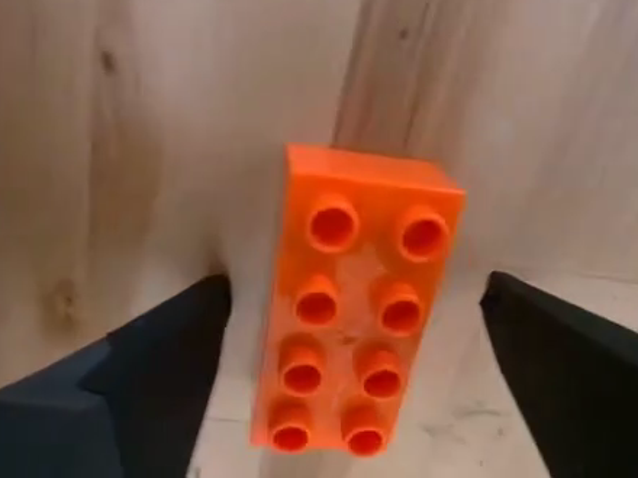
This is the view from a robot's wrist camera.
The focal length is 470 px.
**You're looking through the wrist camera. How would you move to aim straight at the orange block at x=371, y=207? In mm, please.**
Translate 1 mm to the right and 30 mm up.

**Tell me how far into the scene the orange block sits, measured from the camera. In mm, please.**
Somewhere near 82 mm.

